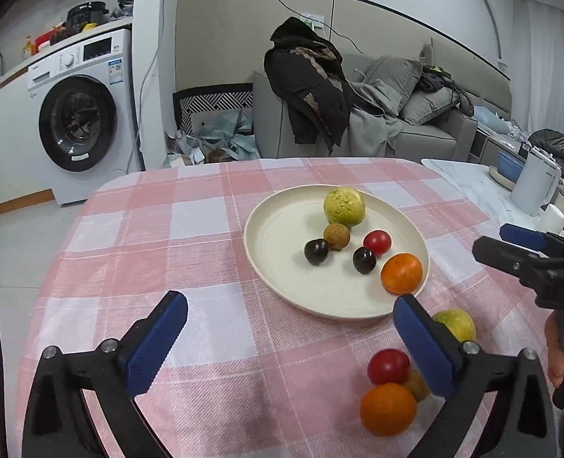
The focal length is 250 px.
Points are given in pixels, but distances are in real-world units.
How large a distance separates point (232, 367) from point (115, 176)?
113.7cm

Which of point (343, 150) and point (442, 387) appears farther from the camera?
point (343, 150)

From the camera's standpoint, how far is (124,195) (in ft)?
1.083

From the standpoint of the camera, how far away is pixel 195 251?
25.3 cm

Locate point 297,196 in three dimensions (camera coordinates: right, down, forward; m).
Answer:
(0.020, -0.041, 0.314)

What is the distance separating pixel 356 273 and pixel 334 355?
0.093 metres

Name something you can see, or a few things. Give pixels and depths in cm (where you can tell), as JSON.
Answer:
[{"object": "washing machine", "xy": [83, 123]}, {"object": "cream plate", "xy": [279, 251], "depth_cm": 25.7}, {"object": "small brown fruit", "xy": [416, 386], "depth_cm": 13.0}, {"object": "patterned chair", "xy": [211, 103], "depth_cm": 132.1}, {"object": "white kettle", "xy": [534, 187]}, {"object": "yellow-green fruit", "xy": [456, 325], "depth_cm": 14.4}]

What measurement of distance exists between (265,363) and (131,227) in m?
0.232

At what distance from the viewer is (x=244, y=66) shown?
4.126 ft

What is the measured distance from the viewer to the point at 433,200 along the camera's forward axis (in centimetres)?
36.6

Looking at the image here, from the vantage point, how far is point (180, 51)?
107.9 cm

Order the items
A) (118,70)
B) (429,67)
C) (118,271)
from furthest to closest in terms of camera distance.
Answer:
(429,67)
(118,70)
(118,271)

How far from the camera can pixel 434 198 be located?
0.370m

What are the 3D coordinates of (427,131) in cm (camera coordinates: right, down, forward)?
(81.1, -54.2, 112.9)

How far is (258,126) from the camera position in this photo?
130.1 cm

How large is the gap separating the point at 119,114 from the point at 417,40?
210.4 cm

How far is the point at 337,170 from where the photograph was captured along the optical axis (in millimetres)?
418

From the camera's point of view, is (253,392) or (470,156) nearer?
(253,392)
